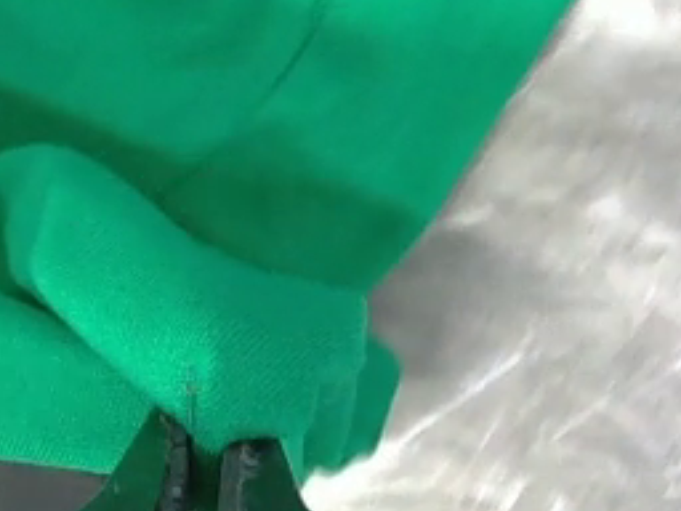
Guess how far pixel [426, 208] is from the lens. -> about 25.3 centimetres
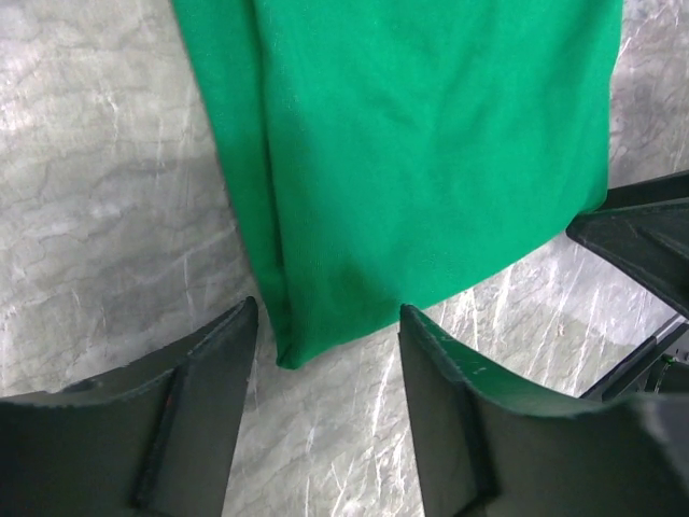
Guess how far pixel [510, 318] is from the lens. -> about 25.6 centimetres
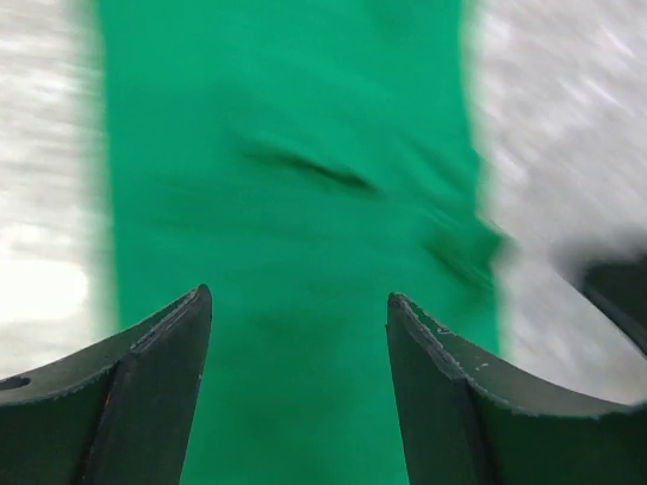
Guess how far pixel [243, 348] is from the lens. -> about 25.0 centimetres
